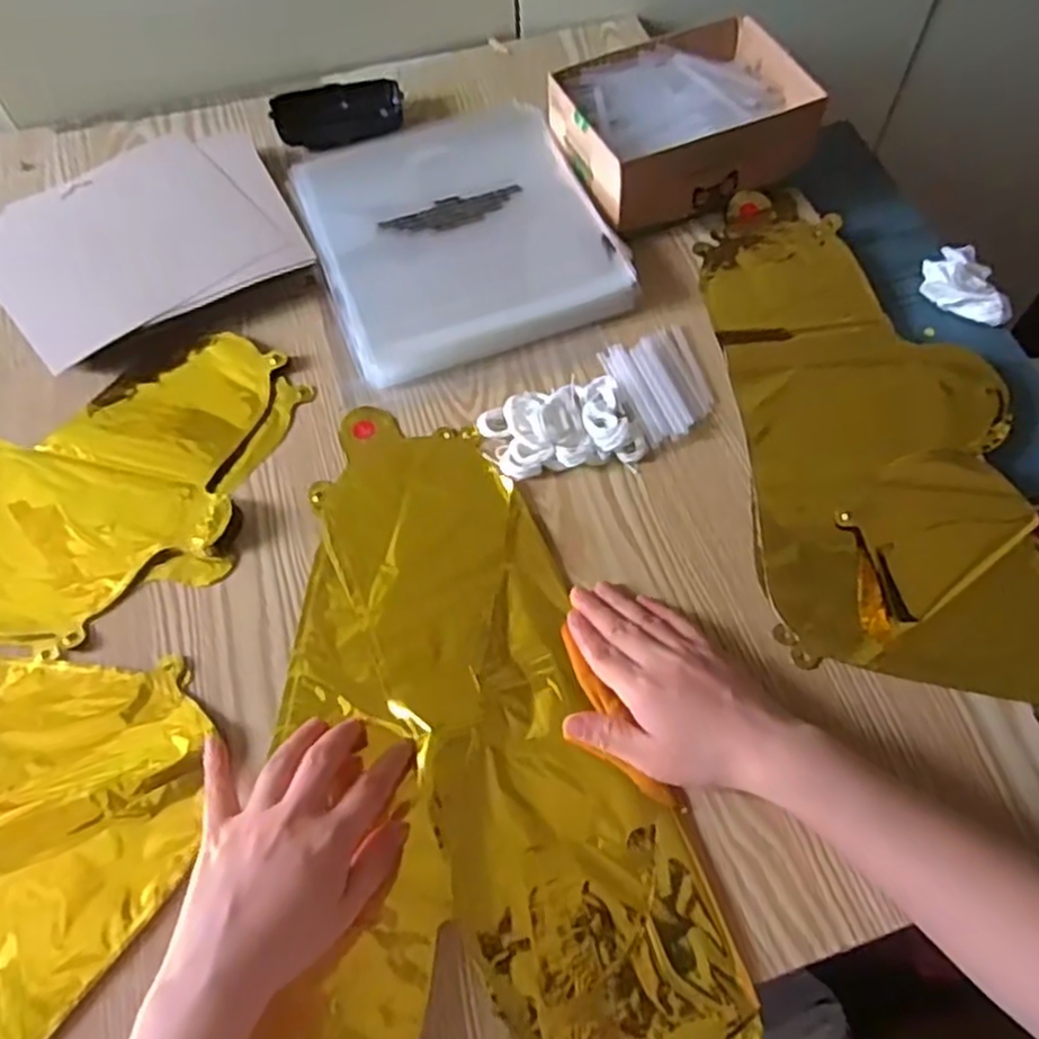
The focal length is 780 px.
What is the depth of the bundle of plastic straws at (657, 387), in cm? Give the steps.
Edge pixels: (639, 339), (684, 437)
Actual size ≈ 7.6 cm
Size in the image = √((684 - 639)² + (437 - 339)²) = 108 px
Depth = focal length · actual size / size in the image = 780 · 7.6 / 108 = 54.9 cm
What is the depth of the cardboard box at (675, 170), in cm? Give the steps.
Edge pixels: (570, 163), (814, 81)
Actual size ≈ 20.4 cm
Size in the image = √((814 - 570)² + (163 - 81)²) = 257 px
Depth = focal length · actual size / size in the image = 780 · 20.4 / 257 = 61.9 cm
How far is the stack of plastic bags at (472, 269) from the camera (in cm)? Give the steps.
Edge pixels: (345, 340), (627, 249)
Actual size ≈ 23.1 cm
Size in the image = √((627 - 345)² + (340 - 249)²) = 296 px
Depth = focal length · actual size / size in the image = 780 · 23.1 / 296 = 60.9 cm
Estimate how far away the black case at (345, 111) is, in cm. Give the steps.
Edge pixels: (275, 128), (403, 102)
Actual size ≈ 11.3 cm
Size in the image = √((403 - 275)² + (128 - 102)²) = 131 px
Depth = focal length · actual size / size in the image = 780 · 11.3 / 131 = 67.3 cm
